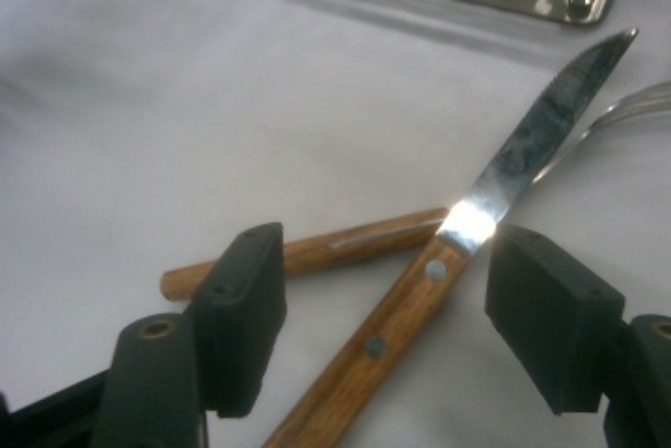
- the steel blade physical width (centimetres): 1.4
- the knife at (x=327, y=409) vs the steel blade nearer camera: knife
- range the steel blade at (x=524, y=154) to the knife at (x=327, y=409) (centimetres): 9.8
